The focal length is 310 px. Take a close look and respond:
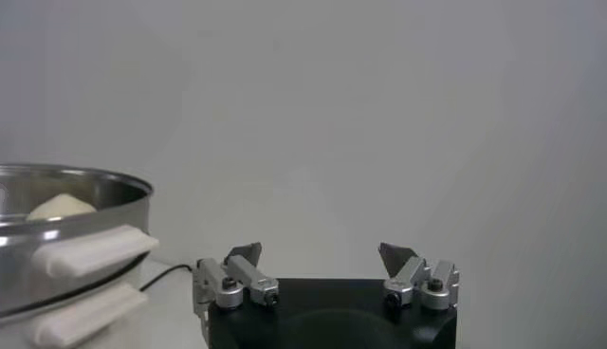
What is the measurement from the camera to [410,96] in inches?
19.48

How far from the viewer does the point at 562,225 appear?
1.460 feet

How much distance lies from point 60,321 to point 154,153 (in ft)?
1.51

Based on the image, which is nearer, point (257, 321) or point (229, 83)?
point (257, 321)

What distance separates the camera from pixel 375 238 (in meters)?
0.53

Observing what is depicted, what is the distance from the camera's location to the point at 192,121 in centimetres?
62.5

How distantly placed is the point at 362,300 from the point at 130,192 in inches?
15.67

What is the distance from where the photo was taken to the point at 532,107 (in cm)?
44.5

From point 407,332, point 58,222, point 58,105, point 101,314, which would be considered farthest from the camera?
point 58,105

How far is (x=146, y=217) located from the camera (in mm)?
349

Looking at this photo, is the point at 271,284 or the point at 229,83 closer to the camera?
the point at 271,284

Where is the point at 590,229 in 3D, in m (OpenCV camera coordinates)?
(0.401, 0.075, 0.436)

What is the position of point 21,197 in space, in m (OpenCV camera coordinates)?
(-0.405, 0.031, 0.437)

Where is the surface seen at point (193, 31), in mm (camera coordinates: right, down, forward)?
(-227, -286, 613)

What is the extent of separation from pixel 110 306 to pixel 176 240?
1.279 feet

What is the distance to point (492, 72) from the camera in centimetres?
45.7

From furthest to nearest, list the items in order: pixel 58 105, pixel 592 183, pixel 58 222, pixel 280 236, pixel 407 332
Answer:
pixel 58 105
pixel 280 236
pixel 592 183
pixel 58 222
pixel 407 332

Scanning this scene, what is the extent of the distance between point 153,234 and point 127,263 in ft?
1.27

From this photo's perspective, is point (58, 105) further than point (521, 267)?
Yes

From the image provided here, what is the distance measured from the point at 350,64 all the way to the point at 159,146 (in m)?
0.43

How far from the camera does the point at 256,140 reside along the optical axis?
1.920 feet

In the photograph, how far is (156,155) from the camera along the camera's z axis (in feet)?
2.16

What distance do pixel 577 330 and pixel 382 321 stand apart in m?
0.51
